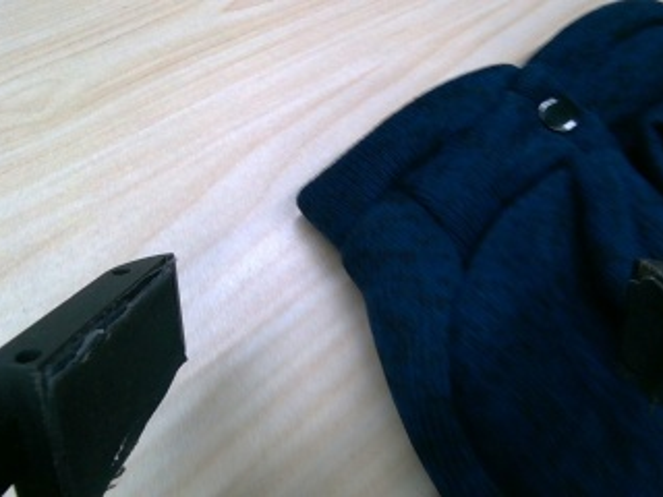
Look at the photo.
**Question:** Looking at this photo, is the point at 601,390 or the point at 388,100 farther from where the picture was taken?
**Answer:** the point at 388,100

**Question:** Which of these two is further from the camera: the point at 11,460, the point at 446,201?
**Answer:** the point at 446,201

**Question:** What's the camera's distance to the point at 661,61?
**Answer:** 14.0 centimeters

**Question:** How far away from the viewer does the point at 77,460 sit?
**Answer:** 6.3 centimeters

**Question:** depth of the point at 593,450
**Answer:** 9.8 centimeters

**Question:** How long would a straight line from the point at 661,61 to the point at 446,201 be?
**Answer:** 9.8 centimeters

